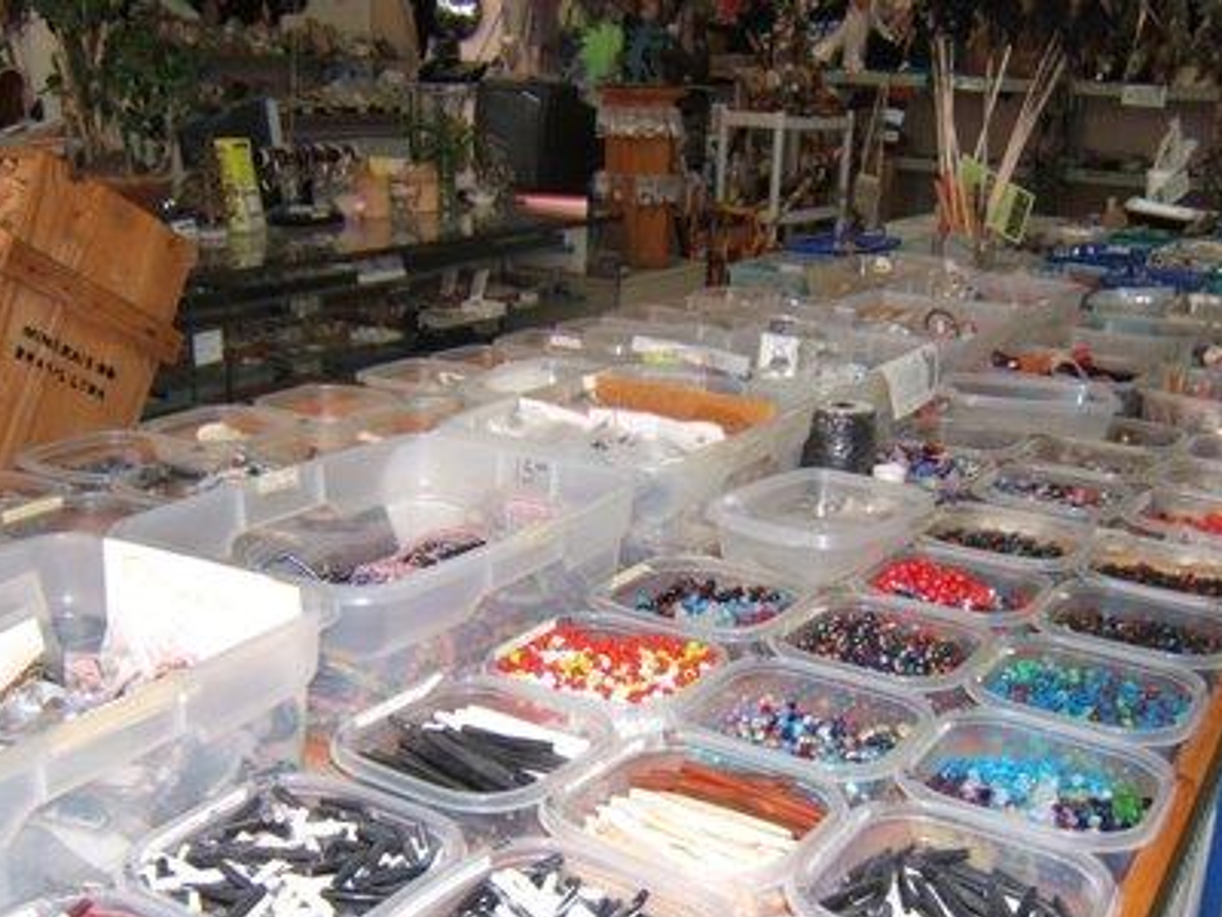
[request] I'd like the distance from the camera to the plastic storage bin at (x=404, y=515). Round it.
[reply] 5 ft
